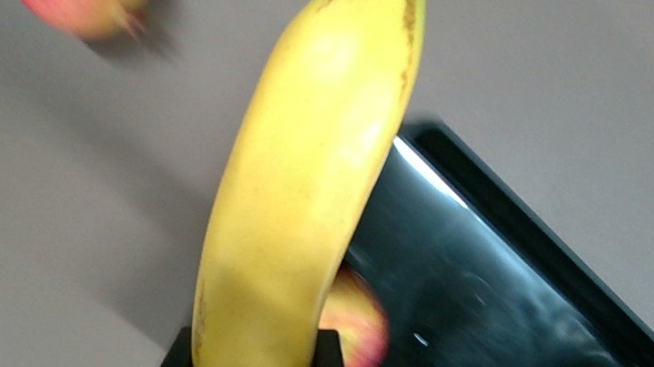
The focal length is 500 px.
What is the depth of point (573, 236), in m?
0.381
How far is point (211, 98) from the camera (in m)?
0.349
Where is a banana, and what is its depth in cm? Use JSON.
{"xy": [328, 103], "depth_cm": 11.1}
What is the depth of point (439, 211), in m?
0.372
